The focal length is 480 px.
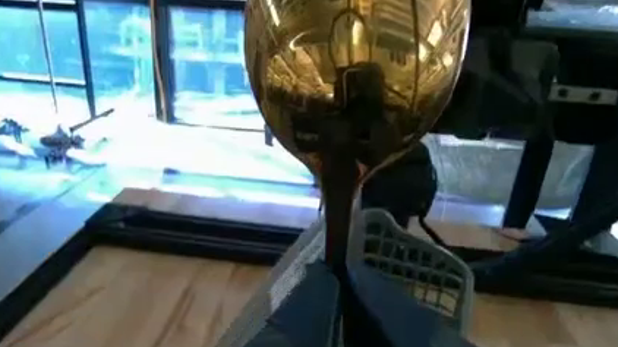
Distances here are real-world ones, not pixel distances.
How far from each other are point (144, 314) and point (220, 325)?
0.083 meters

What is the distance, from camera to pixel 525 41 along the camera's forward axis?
30.8 centimetres

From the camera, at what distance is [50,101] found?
10.819 ft

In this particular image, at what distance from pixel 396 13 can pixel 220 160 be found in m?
2.979

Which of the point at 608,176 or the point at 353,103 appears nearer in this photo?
the point at 353,103

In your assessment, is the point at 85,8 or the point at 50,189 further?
the point at 85,8

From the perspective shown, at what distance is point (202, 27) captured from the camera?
313.0cm

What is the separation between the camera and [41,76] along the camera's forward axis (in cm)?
324.4

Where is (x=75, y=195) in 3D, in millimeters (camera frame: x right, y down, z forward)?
(-1212, 114, 2410)

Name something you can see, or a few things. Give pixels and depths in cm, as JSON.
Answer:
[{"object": "gold bowl", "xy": [355, 30], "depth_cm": 9.1}]

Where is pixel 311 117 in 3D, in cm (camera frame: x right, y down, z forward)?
(0.0, -1.0, 9.2)

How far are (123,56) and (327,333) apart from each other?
3.464 m

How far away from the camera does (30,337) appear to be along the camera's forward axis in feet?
1.422

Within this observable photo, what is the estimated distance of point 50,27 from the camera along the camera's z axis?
10.214ft

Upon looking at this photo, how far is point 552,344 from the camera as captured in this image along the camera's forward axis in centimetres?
50.1

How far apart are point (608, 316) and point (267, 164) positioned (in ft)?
8.342

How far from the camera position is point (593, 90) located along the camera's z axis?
0.316 meters

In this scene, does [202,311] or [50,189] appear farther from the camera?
[50,189]
